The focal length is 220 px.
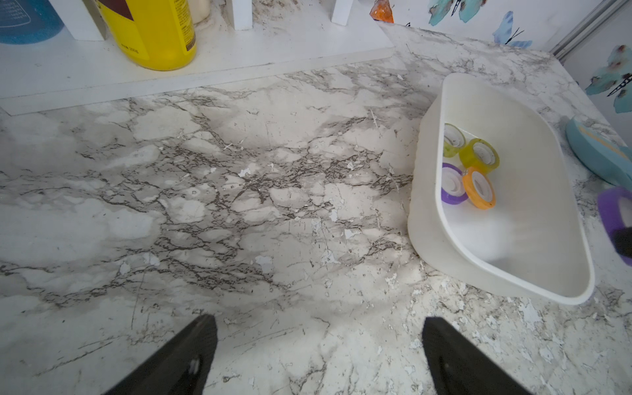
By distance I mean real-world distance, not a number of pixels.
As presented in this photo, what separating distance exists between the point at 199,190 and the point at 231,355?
13.1 cm

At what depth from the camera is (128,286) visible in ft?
0.54

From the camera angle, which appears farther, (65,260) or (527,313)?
(527,313)

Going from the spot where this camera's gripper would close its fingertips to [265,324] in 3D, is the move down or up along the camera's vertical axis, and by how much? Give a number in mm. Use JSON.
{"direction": "down", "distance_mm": 41}

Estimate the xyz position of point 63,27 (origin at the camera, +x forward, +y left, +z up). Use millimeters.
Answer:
(219, 253, 162)

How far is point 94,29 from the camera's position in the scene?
8.53 inches

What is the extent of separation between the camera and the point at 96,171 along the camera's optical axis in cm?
19.0

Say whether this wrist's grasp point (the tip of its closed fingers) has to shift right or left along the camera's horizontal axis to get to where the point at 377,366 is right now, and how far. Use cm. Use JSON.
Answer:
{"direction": "right", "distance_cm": 4.8}

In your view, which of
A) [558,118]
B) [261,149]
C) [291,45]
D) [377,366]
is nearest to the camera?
[377,366]

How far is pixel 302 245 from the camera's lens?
20.9 centimetres

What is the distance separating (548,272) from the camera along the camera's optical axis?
0.22m

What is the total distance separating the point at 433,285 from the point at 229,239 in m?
0.20

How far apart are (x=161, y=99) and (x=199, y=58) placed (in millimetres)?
60

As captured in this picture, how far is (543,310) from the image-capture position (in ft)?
0.80

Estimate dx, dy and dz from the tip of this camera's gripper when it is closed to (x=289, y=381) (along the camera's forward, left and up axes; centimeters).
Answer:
(7.1, 2.2, -7.6)

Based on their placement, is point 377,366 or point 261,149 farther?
point 261,149

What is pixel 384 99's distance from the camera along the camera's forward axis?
0.32 meters

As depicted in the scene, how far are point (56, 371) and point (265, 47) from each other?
1.093ft

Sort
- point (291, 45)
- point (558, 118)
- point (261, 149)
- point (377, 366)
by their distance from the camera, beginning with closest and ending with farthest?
point (377, 366), point (261, 149), point (291, 45), point (558, 118)

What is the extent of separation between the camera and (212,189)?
208mm

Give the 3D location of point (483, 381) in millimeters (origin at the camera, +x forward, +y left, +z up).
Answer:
(62, -46, -47)

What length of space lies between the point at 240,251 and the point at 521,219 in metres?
0.32

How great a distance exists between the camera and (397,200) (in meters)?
0.26

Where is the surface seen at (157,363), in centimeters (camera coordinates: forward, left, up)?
(6.6, 4.8, -4.5)

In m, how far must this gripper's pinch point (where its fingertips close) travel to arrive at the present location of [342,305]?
0.11

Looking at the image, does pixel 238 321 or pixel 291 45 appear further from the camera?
pixel 291 45

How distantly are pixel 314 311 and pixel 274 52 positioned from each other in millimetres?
287
